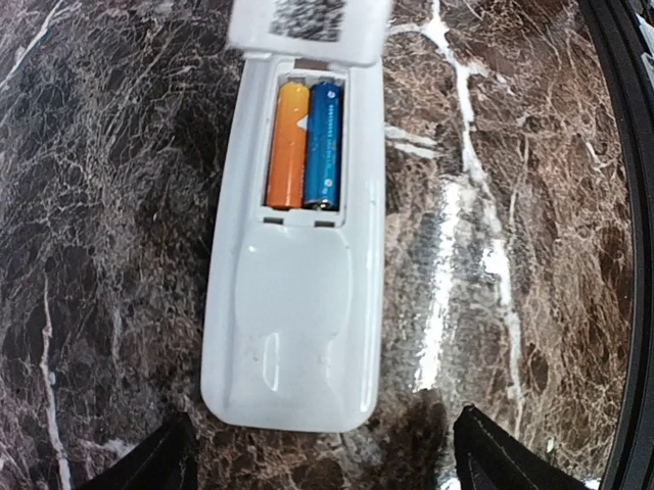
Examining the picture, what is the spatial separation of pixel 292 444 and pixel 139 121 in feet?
0.423

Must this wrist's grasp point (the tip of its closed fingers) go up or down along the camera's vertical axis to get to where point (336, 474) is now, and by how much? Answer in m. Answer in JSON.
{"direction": "down", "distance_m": 0.019}

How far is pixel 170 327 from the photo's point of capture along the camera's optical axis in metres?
0.104

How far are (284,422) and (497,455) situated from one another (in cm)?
5.3

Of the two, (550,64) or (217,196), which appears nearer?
(217,196)

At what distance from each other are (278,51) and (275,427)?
84 mm

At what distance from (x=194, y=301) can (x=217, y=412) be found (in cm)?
3.9

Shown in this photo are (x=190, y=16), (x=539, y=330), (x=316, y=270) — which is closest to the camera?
(x=316, y=270)

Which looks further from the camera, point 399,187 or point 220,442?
point 399,187

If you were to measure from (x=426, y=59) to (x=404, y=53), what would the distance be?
0.40 inches

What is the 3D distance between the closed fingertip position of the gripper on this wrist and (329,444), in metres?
0.010

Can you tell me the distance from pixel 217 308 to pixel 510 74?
0.159 m

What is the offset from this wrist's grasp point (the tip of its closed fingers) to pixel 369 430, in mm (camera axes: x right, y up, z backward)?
(14, -4, -7)

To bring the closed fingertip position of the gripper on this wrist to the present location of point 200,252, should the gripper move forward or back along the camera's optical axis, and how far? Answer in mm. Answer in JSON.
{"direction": "forward", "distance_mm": 17}

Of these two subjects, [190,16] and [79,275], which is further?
[190,16]

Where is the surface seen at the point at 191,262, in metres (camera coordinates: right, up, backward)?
(-0.041, -0.005, -0.109)

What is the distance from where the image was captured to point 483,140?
124 millimetres

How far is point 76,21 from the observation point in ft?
0.437

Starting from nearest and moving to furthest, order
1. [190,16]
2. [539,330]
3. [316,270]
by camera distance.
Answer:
[316,270] < [539,330] < [190,16]

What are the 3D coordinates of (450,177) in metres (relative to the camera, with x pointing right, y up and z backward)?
(0.048, 0.025, -0.120)

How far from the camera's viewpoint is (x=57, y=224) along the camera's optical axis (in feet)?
0.358

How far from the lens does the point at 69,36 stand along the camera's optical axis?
0.429 ft

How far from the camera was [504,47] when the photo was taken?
0.454ft

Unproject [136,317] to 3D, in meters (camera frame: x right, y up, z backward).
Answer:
(-0.060, -0.024, -0.104)

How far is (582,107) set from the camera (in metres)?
0.134

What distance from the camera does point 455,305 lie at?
0.360 feet

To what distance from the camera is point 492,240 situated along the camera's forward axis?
0.378ft
